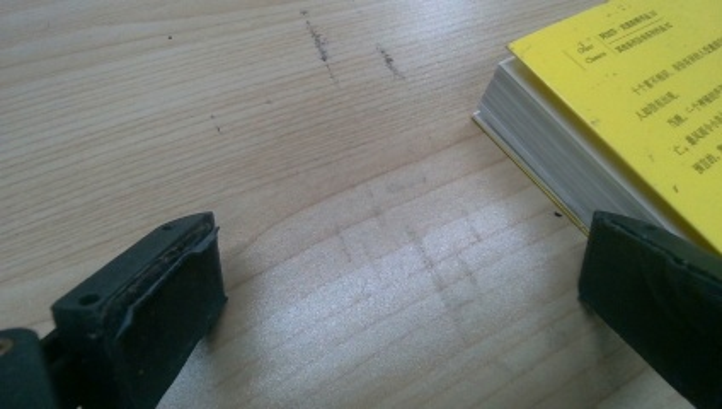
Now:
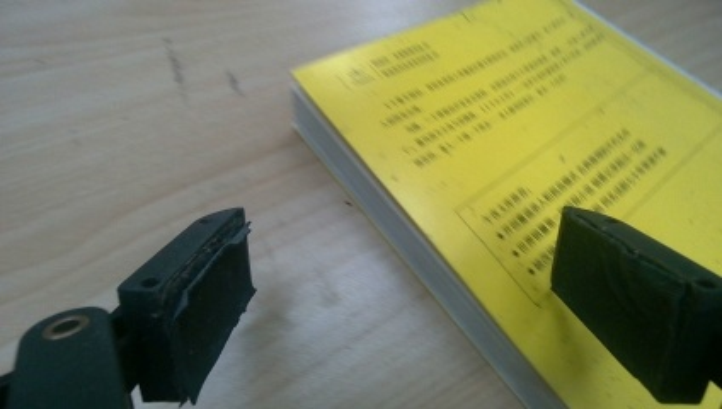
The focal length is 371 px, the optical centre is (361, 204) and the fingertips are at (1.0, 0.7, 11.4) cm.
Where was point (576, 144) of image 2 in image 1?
out of view
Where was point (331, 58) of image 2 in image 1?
[548, 28]
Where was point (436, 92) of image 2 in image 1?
[687, 75]
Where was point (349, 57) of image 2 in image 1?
[570, 26]
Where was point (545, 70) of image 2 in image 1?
out of view
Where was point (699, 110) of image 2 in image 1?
out of view
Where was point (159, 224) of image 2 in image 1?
[329, 233]
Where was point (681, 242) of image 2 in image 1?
out of view
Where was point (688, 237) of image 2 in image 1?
out of view
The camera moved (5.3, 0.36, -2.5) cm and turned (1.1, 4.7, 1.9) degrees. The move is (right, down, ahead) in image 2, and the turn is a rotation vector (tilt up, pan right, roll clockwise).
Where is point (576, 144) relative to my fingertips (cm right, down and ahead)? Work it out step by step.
Same point in image 1: out of view, so can't triangulate
Depth by eye ≈ 13.3 cm
Right of the camera = (x − centre x) × depth ÷ focal length = (576 − 361) × 13.3 ÷ 371 = 7.7 cm
Down from the camera = (y − centre y) × depth ÷ focal length = (144 − 204) × 13.3 ÷ 371 = -2.2 cm
From the fingertips = (right, down, depth) − fingertips = (7.7, -2.2, 13.3) − (1.0, 0.7, 11.4) = (6.7, -2.9, 1.9) cm
Between the fingers? no
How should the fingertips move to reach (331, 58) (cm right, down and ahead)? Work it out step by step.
Same point in image 1: (548, 28)
Lens distortion: small
With the camera's turn undone = (548, 28) rotated by (-1.1, -4.7, -1.9) degrees = (504, 37)
Parallax in x = 504 − 331 = 173 px
Pixels from centre = 504 − 361 = 143 px
Depth = (focal length × move right − pixels from centre × move ahead) ÷ parallax = (371 × 5.3 − 143 × (-2.5)) ÷ 173 = (1966.3 − (-357.5)) ÷ 173 = 2323.8 ÷ 173 = 13.4 cm
Right of the camera = (x − centre x) × depth ÷ focal length = (331 − 361) × 13.4 ÷ 371 = -1.1 cm
Down from the camera = (y − centre y) × depth ÷ focal length = (58 − 204) × 13.4 ÷ 371 = -5.3 cm
From the fingertips = (right, down, depth) − fingertips = (-1.1, -5.3, 13.4) − (1.0, 0.7, 11.4) = (-2.1, -6.0, 2.0) cm
Between the fingers? no
